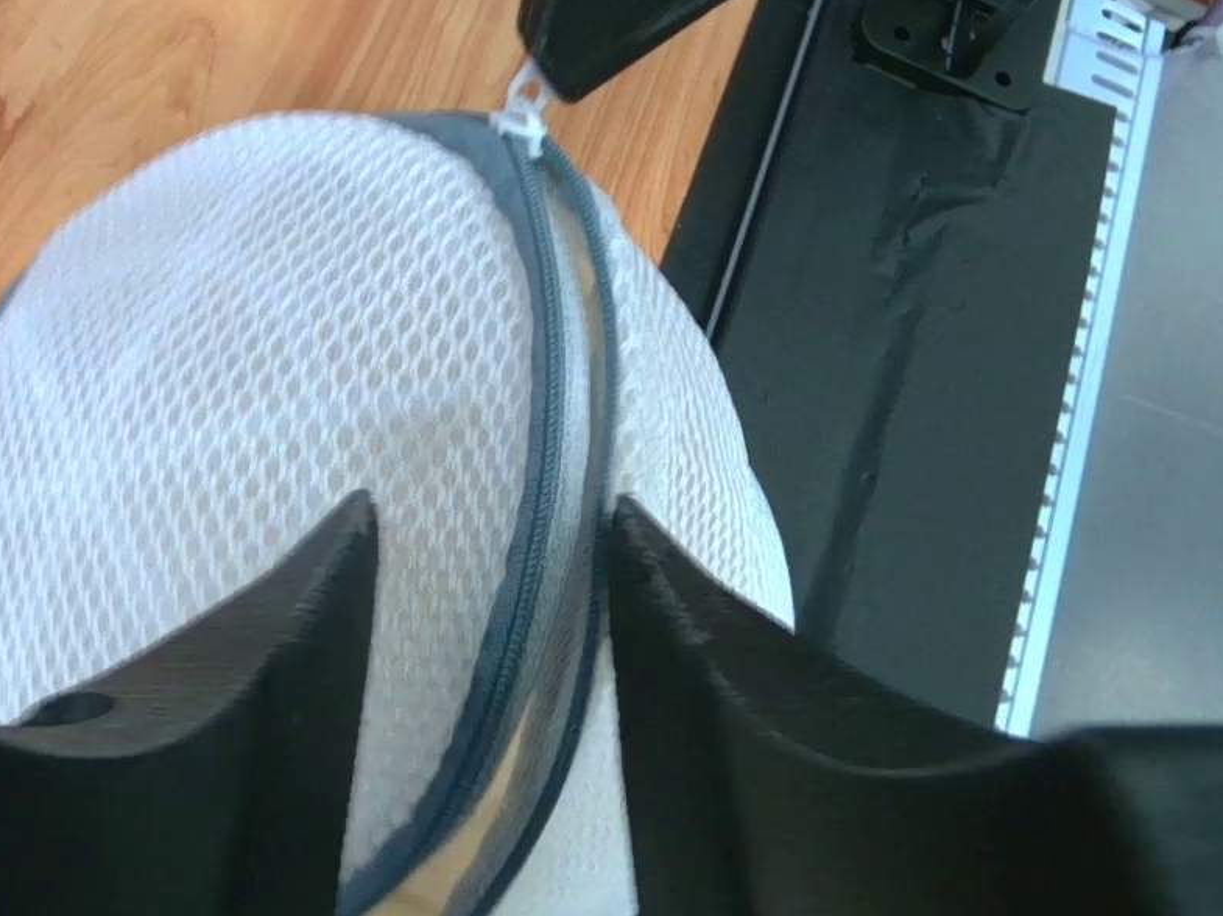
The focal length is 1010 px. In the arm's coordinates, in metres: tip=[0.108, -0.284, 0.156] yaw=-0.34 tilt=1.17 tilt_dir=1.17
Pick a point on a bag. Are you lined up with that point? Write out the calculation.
Bag: at (354, 306)
Where the gripper would land, going straight down: (492, 519)
Gap right in the image ≈ -0.022 m
Gap up in the image ≈ 0.035 m
Image right, in the arm's axes = (cos(yaw), sin(yaw)) = (cos(-0.34), sin(-0.34)) = (0.943, -0.333)
Image up, in the arm's axes = (-sin(yaw), cos(yaw)) = (0.333, 0.943)
Move = gap right · image right + gap up · image up = -0.022 · (0.943, -0.333) + 0.035 · (0.333, 0.943) = (-0.009, 0.040) m
Goal = tip + move = (0.108, -0.284) + (-0.009, 0.040) = (0.099, -0.244) m
Distance to move = √((-0.009)² + 0.040²) = 0.041 m
Lined up (within 0.02 m)? 0.041 ≥ 0.02, so no
